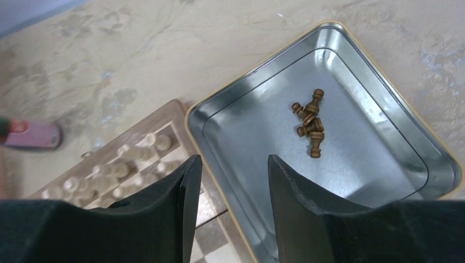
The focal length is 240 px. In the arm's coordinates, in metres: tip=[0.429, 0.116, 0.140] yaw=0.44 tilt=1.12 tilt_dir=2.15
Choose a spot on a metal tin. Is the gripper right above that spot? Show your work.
Metal tin: at (385, 164)
Spot straight below the gripper: (265, 171)
Error right in the image ≈ 0.122 m
Error up in the image ≈ 0.005 m
Image right, in the arm's axes = (cos(yaw), sin(yaw)) = (cos(0.44), sin(0.44)) = (0.905, 0.426)
Image up, in the arm's axes = (-sin(yaw), cos(yaw)) = (-0.426, 0.905)
Move = error right × image right + error up × image up = 0.122 × (0.905, 0.426) + 0.005 × (-0.426, 0.905) = (0.108, 0.056) m
Target = tip + move = (0.429, 0.116) + (0.108, 0.056) = (0.537, 0.172) m
Distance to move = √(0.108² + 0.056²) = 0.122 m
Lined up (within 0.02 m)? 0.122 ≥ 0.02, so no
